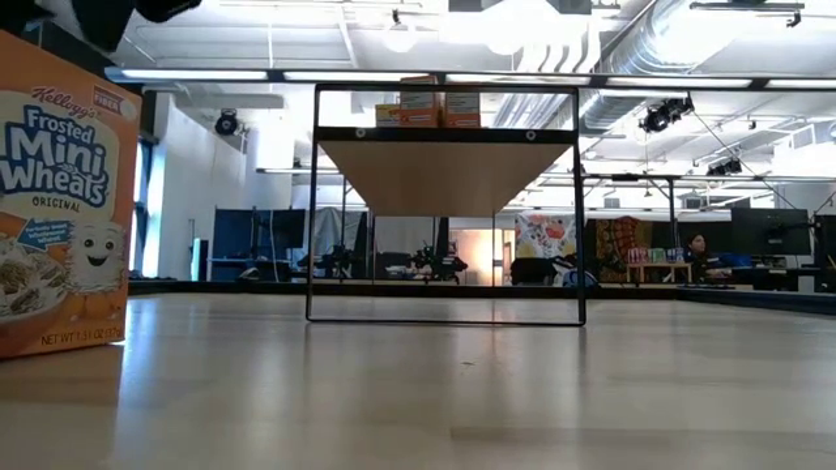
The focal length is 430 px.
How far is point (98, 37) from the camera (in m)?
0.181
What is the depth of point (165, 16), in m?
0.282
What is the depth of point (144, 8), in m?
0.279
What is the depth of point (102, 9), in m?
0.182
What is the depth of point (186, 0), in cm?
27.5
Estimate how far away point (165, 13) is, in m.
0.283
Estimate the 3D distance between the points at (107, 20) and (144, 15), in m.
0.119
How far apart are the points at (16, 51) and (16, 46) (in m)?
0.003
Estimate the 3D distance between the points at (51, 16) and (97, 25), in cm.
10.6
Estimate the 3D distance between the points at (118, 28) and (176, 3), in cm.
10.9
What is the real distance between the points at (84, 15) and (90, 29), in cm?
0.6
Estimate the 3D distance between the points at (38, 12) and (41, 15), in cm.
0.2
